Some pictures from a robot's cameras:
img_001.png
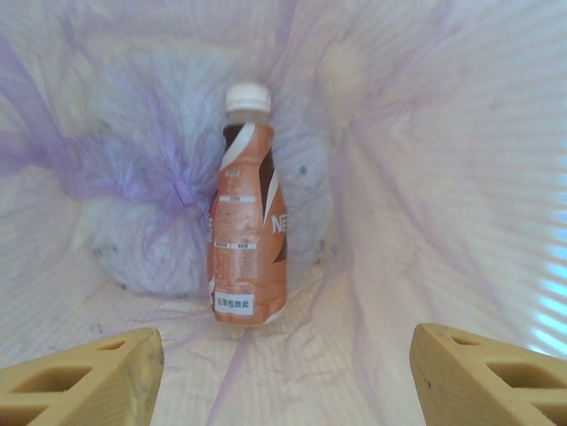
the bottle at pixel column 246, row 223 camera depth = 0.23 meters
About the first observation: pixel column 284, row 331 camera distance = 0.24 meters
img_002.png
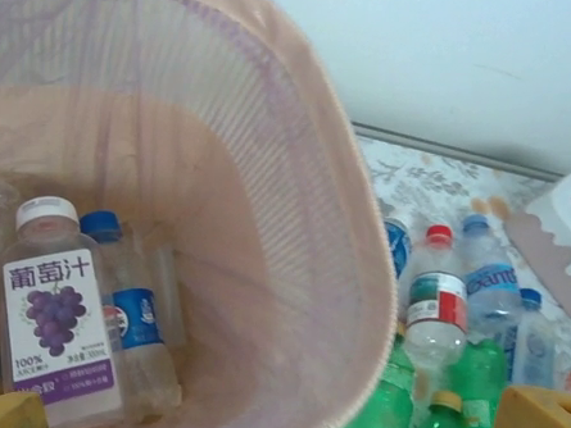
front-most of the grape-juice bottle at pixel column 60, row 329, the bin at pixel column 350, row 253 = The bin
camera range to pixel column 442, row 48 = 0.64 meters
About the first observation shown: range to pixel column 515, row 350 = 0.07 meters
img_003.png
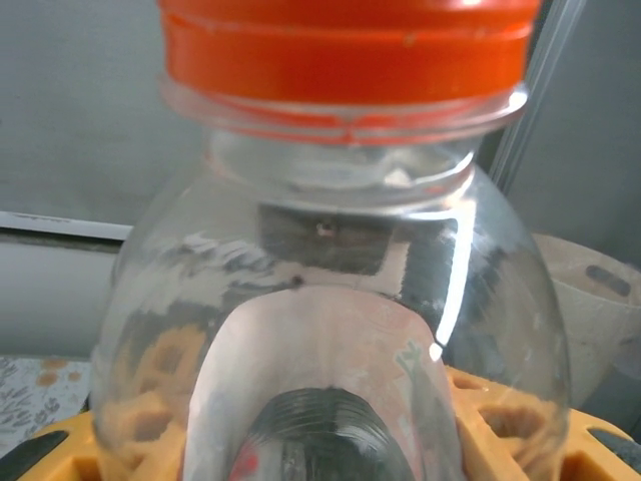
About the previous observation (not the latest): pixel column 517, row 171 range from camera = 0.83 meters
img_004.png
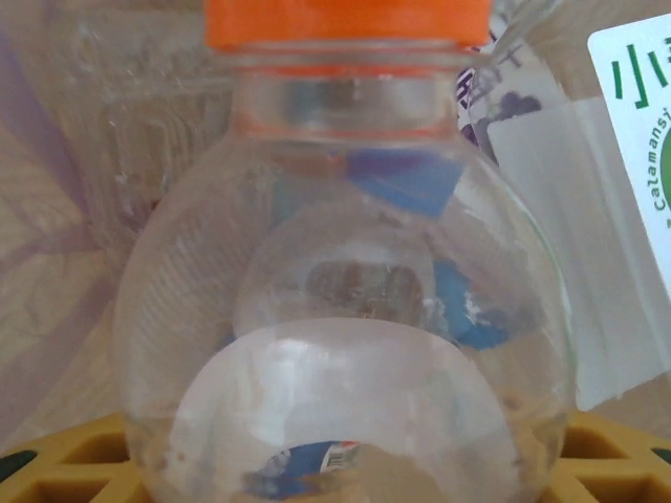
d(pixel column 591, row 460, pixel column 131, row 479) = 0.07 meters
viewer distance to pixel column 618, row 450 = 0.06 meters
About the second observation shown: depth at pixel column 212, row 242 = 0.37 meters
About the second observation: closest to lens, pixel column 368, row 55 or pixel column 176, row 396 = Pixel column 176, row 396
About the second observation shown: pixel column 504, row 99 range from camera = 0.74 meters
